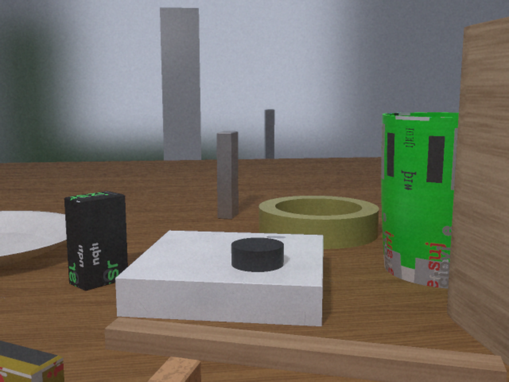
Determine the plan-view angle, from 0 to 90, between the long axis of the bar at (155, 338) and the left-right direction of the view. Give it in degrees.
14

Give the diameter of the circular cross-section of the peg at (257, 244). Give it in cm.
3.1

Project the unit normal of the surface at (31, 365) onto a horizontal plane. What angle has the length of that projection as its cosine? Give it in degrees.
89

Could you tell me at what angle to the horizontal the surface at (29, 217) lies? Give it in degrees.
34

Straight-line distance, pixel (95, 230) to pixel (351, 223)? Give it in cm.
20.2

